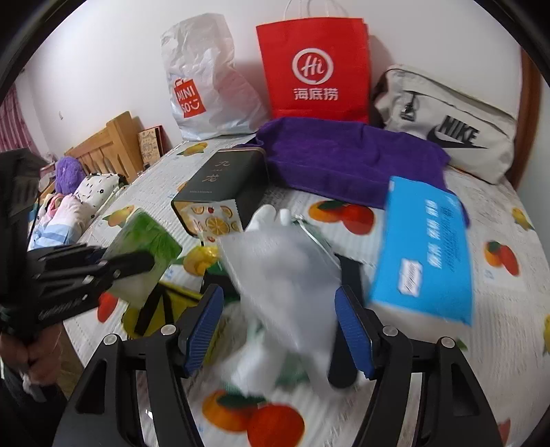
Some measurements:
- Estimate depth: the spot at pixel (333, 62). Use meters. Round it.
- I'd estimate 0.31 meters.
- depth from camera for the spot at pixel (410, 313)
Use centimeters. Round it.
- Approximately 11 centimeters.
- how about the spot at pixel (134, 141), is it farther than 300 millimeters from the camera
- yes
